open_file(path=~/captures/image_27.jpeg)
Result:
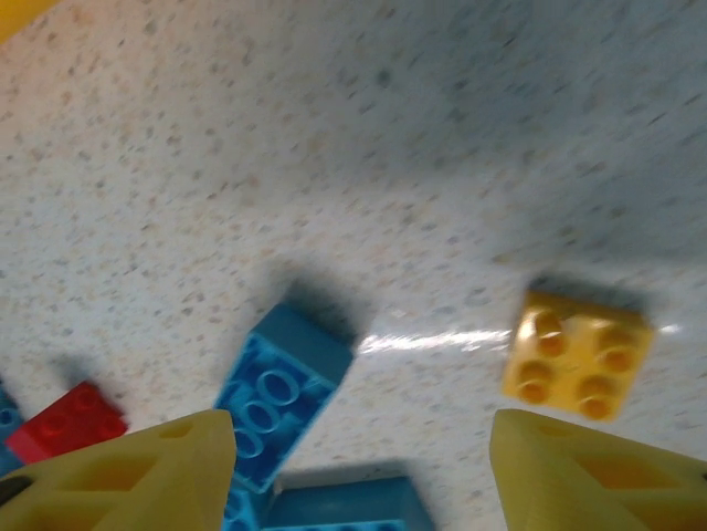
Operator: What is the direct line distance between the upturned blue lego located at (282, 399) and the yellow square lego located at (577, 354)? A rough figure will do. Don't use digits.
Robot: Eighty-seven millimetres.
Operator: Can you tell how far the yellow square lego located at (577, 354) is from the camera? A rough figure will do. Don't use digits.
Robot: One hundred fifteen millimetres.
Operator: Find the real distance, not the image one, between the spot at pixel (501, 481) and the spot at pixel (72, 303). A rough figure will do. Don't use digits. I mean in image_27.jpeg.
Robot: One hundred eighty-one millimetres.
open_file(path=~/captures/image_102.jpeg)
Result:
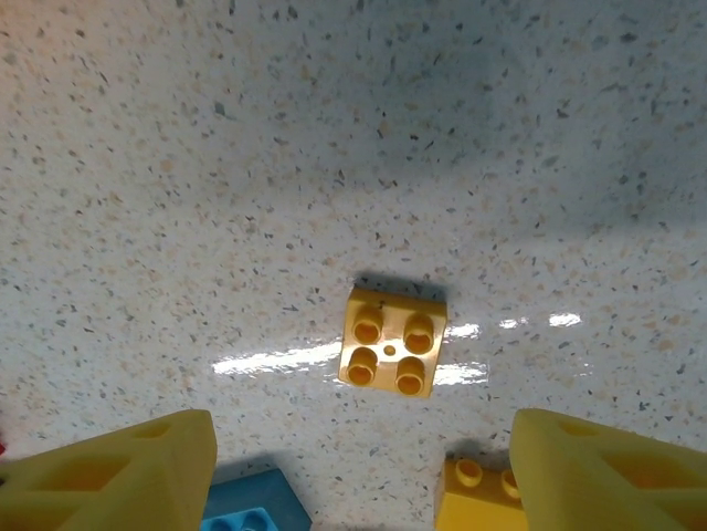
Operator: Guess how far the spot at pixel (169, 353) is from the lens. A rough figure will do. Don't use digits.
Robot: One hundred sixty-seven millimetres.
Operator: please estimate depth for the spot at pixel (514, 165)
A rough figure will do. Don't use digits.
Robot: One hundred twenty-four millimetres.
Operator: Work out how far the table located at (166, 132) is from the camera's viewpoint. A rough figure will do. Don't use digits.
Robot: One hundred thirty-eight millimetres.
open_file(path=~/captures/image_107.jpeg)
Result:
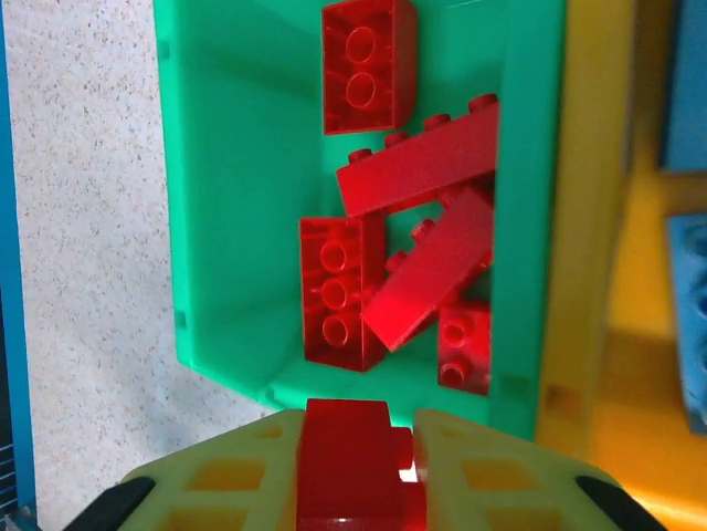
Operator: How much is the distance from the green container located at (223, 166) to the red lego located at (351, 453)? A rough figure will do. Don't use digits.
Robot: One hundred eight millimetres.
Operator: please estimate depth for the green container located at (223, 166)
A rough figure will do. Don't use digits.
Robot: One hundred forty-eight millimetres.
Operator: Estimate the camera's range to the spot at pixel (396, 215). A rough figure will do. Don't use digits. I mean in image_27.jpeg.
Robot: One hundred twenty-five millimetres.
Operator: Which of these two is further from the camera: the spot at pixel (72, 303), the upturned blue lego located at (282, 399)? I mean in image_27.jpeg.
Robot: The spot at pixel (72, 303).
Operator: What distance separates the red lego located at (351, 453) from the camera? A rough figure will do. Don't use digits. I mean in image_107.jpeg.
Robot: Seventy-eight millimetres.
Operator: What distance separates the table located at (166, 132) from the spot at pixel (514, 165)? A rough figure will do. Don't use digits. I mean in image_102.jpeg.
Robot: One hundred eight millimetres.
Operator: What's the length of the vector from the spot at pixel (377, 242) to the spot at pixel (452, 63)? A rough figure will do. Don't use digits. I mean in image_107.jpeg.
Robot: Seventy-four millimetres.
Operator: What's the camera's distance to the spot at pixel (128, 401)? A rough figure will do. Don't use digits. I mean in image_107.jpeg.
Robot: Three hundred thirty millimetres.
